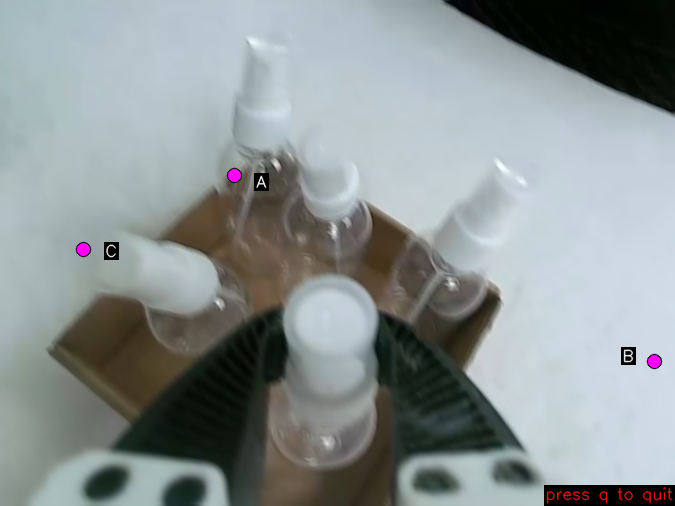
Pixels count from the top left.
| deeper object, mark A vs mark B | mark B |
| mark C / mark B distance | 35.5 cm |
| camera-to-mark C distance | 29.1 cm |
